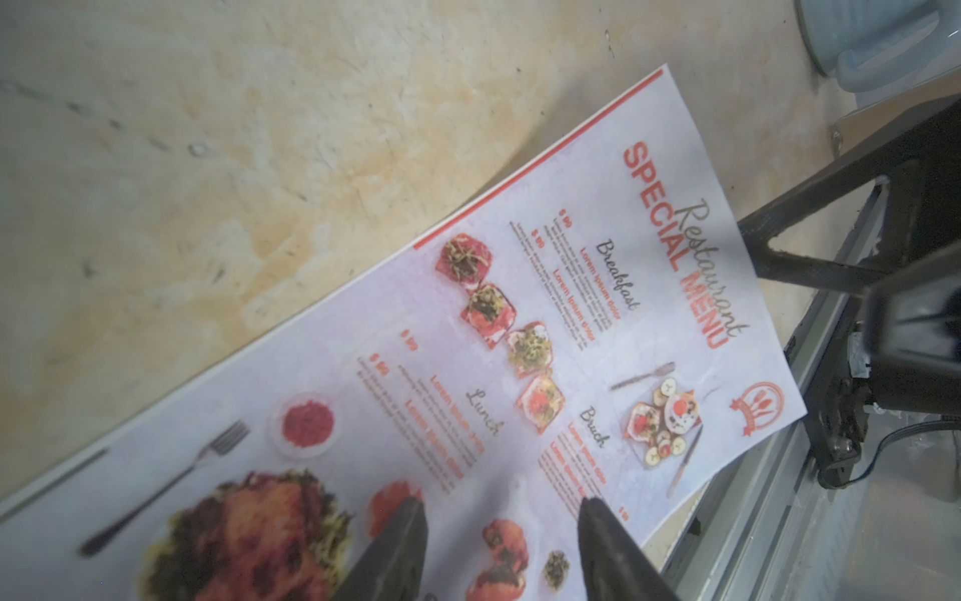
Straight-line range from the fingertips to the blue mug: 425 millimetres.
